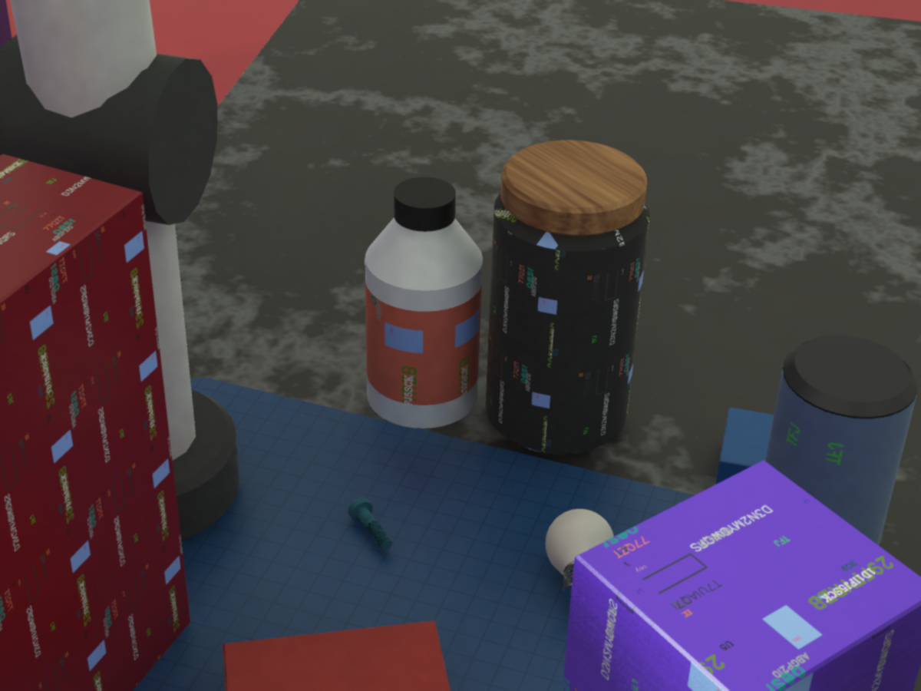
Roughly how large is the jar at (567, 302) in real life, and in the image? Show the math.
True size ≈ 15.4 cm
Edges: (561, 453), (574, 140)
Size in the image = sqrt((574 - 561)^2 + (453 - 140)^2) = 313 px
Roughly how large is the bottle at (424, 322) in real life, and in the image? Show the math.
True size ≈ 13.0 cm
Edges: (424, 177), (424, 428)
Size in the image = 428 - 177 = 251 px
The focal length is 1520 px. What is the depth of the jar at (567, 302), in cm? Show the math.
Distance = focal length * true size / size in the image = 1520 * 15.4 / 313 = 74.8 cm
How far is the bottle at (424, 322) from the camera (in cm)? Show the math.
Distance = focal length * true size / size in the image = 1520 * 13.0 / 251 = 78.7 cm
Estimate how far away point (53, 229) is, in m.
0.519
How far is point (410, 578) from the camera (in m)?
0.694
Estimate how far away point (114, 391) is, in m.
0.560
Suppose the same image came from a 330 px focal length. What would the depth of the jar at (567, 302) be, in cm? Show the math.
Distance = focal length * true size / size in the image = 330 * 15.4 / 313 = 16.2 cm
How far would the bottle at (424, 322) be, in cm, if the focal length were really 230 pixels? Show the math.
Distance = focal length * true size / size in the image = 230 * 13.0 / 251 = 11.9 cm
